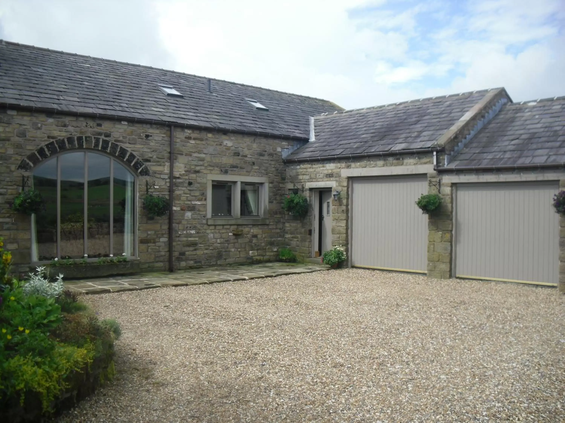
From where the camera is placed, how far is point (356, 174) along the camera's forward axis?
43.0ft

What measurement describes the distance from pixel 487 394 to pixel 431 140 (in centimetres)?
831

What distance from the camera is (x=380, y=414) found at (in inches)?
165

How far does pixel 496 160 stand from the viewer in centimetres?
1091

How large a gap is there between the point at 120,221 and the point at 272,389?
8.07 m

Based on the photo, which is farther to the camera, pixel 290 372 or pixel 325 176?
pixel 325 176

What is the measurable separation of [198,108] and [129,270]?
189 inches

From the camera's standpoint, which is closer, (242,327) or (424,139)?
(242,327)

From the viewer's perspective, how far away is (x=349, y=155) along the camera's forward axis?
1323 centimetres

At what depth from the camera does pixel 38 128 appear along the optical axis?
34.8 feet

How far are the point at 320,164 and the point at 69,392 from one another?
1064 cm

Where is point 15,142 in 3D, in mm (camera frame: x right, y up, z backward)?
(-5282, 1378, -10344)

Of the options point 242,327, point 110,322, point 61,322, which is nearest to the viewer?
point 61,322

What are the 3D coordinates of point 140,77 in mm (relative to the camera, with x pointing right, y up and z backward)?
(-3908, 3700, -14406)

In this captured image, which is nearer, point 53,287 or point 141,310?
point 53,287

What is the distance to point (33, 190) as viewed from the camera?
10.3 metres

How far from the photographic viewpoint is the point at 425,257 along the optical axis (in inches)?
472

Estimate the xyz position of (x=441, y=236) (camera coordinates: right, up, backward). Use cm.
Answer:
(352, -56, -1154)

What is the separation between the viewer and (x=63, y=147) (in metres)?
10.9

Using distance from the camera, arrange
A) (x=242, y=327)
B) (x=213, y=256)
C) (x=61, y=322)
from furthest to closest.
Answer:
(x=213, y=256) → (x=242, y=327) → (x=61, y=322)

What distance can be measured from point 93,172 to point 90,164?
0.57 feet

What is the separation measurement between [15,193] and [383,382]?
27.8 ft

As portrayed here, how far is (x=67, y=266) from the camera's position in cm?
1078
